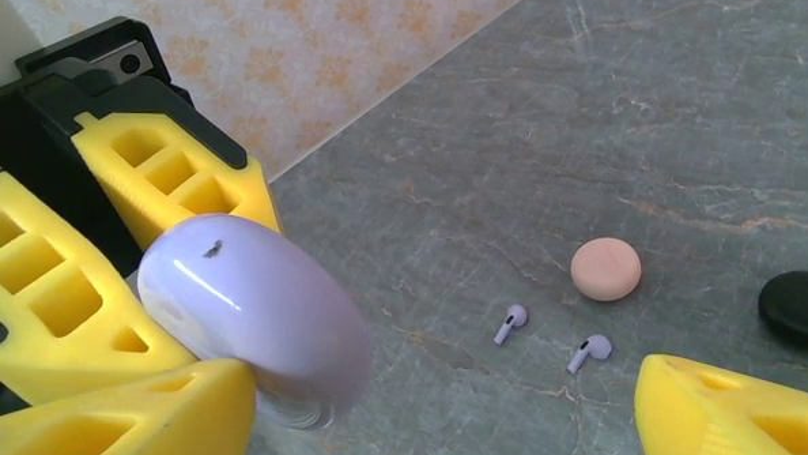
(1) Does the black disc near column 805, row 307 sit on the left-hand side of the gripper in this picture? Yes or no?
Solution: No.
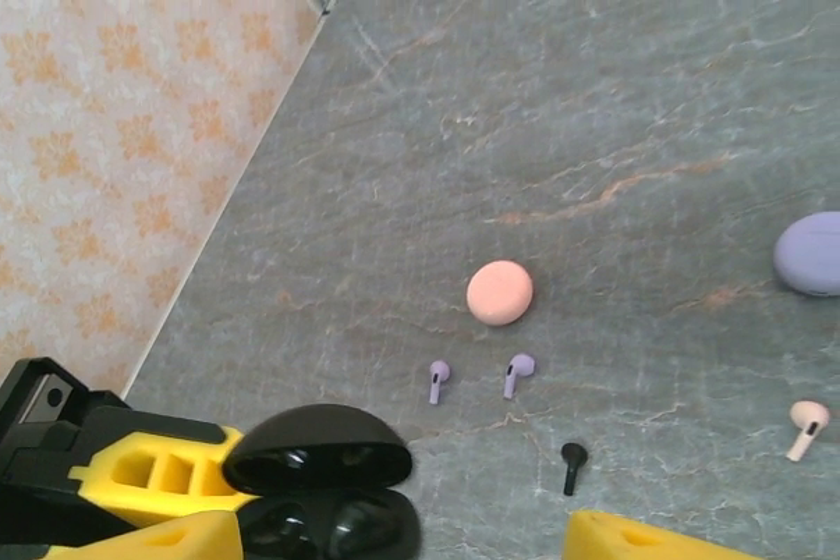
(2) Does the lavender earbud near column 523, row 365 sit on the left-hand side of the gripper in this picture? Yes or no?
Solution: No.
